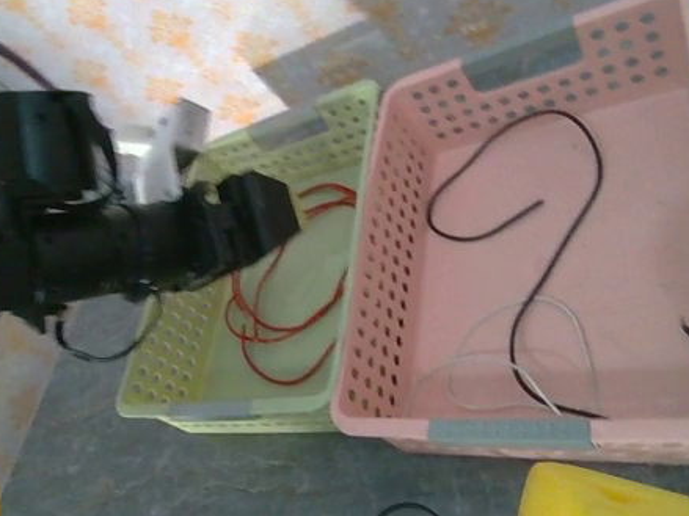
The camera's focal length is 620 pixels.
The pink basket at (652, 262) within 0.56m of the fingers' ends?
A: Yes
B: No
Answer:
A
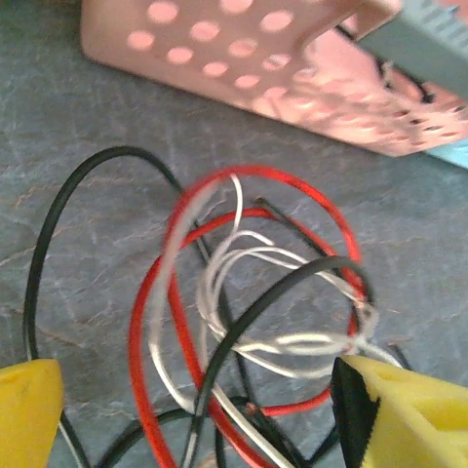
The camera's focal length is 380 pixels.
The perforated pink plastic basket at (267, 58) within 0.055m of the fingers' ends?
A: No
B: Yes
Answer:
A
